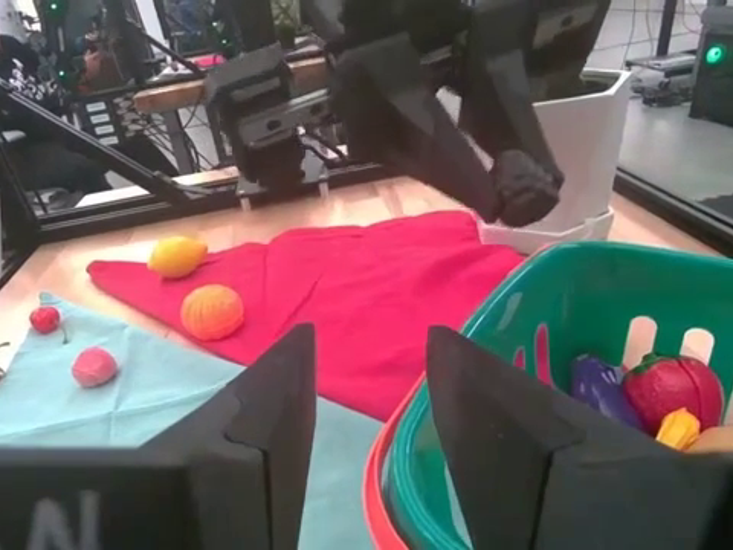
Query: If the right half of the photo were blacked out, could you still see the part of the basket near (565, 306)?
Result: no
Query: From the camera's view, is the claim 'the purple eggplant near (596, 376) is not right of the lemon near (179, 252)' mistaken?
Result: yes
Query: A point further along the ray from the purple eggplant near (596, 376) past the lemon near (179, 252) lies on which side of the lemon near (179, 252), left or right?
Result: left
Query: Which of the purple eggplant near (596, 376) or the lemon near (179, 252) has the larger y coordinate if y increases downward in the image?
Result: the purple eggplant
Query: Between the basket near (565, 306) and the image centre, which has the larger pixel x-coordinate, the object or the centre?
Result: the object
